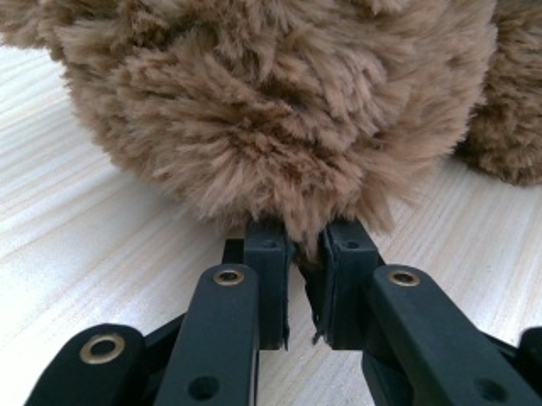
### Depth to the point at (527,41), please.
13.4 cm.

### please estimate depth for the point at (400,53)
7.8 cm.

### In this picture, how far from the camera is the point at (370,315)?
7.7 cm.

